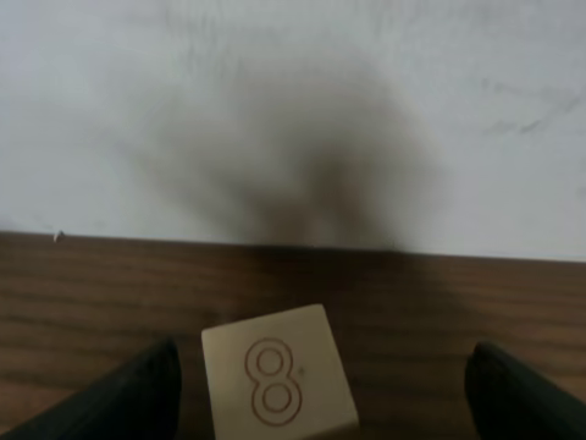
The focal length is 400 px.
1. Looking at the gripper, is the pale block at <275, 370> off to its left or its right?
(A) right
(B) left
(B) left
